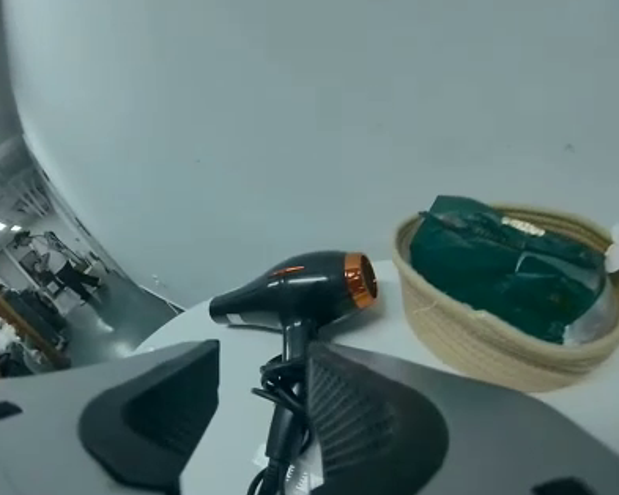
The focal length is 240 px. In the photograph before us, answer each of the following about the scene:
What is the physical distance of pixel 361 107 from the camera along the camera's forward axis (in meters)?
0.225

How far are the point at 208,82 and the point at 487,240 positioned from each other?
1.211ft

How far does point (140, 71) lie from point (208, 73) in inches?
7.01

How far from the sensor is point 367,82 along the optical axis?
0.669 ft

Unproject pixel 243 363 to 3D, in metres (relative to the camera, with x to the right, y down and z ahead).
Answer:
(-0.084, 0.157, 0.295)

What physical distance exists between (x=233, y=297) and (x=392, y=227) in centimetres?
22.7

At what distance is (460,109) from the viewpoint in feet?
0.609

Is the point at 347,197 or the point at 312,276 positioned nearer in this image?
the point at 312,276

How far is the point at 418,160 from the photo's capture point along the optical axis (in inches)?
9.38

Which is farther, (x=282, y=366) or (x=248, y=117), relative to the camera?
(x=248, y=117)

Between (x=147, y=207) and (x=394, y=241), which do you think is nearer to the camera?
(x=394, y=241)

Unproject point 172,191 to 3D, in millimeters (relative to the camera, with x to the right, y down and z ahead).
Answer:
(-336, -138, 516)

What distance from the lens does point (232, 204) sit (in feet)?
1.435

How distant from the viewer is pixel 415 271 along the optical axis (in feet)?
0.673

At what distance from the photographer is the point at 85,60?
31.7 cm

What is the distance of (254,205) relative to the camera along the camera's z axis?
409 millimetres

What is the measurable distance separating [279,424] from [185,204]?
20.33 inches

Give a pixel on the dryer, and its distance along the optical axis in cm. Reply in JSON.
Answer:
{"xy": [298, 286], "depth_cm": 24.3}
